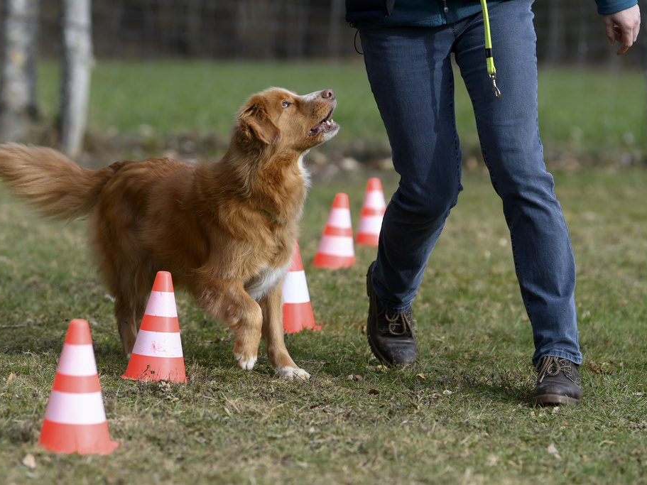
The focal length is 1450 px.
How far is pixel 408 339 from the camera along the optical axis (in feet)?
23.8

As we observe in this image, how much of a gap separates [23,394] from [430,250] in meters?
2.11

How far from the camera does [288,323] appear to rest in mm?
8233

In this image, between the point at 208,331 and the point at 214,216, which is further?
the point at 208,331

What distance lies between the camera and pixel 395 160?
646 centimetres

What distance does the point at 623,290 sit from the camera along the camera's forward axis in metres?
10.0

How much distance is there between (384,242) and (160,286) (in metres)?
1.14

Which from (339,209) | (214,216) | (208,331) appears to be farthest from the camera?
(339,209)

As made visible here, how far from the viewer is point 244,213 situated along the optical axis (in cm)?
676

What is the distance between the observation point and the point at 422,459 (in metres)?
5.06

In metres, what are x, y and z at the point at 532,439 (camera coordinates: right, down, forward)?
(0.79, 0.75, 5.51)

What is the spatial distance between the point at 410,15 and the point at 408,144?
559mm

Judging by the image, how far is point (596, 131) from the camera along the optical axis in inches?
914

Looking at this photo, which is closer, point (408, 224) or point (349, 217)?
point (408, 224)

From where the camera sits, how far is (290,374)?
674 cm

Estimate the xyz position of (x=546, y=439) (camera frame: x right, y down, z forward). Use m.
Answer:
(0.85, 0.75, 5.51)

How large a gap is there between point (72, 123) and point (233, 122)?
12.7 meters

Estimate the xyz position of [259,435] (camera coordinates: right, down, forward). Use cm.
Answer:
(-24, 72, 537)

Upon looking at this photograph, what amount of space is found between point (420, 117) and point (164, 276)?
134cm

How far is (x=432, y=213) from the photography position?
6.38 m

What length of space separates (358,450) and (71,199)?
3095 mm

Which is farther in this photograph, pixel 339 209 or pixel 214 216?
pixel 339 209

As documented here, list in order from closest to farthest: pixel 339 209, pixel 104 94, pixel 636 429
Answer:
pixel 636 429 < pixel 339 209 < pixel 104 94
